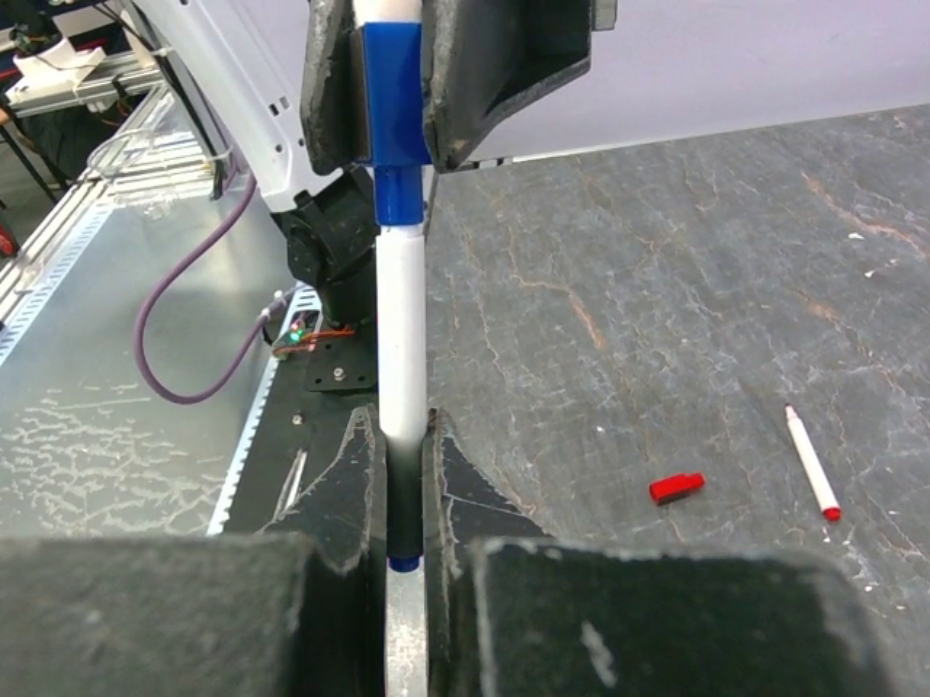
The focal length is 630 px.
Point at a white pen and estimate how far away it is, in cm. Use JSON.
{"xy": [815, 472], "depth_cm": 39.3}
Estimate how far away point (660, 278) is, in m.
0.545
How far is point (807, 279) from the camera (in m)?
0.506
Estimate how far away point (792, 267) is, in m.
0.517
